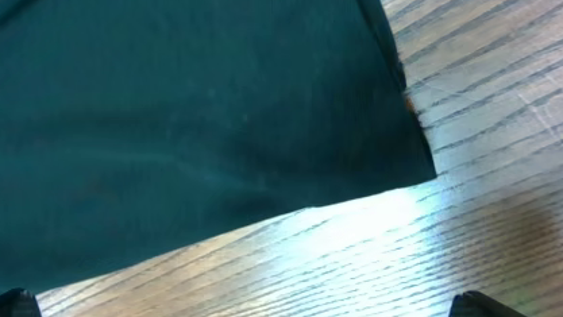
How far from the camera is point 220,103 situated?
7.81 inches

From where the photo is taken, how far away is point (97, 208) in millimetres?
235

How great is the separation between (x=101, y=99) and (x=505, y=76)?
0.580 ft

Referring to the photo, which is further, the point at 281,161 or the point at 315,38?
the point at 281,161

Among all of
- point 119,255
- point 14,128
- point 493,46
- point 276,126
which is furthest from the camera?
point 119,255

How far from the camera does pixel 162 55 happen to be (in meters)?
0.19

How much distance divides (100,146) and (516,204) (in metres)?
0.20

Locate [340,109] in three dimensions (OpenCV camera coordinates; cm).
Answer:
(2.5, -2.1, 19.1)

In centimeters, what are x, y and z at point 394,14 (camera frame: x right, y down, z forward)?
(4.3, -5.6, 17.3)

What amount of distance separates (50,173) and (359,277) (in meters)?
0.17

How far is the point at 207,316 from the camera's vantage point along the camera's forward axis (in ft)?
0.83

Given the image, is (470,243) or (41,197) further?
(41,197)

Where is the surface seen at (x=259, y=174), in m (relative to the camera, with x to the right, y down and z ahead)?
(-0.011, 0.008, 0.210)

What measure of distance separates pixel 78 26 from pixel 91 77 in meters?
0.03

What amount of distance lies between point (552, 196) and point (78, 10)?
0.716ft

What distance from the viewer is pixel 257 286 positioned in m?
0.24

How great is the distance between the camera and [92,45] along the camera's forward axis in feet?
0.63

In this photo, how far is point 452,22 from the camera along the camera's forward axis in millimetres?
171

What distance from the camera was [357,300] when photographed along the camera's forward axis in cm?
23.1

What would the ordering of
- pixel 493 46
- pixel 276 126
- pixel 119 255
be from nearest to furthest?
1. pixel 493 46
2. pixel 276 126
3. pixel 119 255

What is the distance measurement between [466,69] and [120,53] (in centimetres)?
14.7

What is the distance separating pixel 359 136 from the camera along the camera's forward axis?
195 millimetres

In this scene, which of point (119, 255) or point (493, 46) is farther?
point (119, 255)
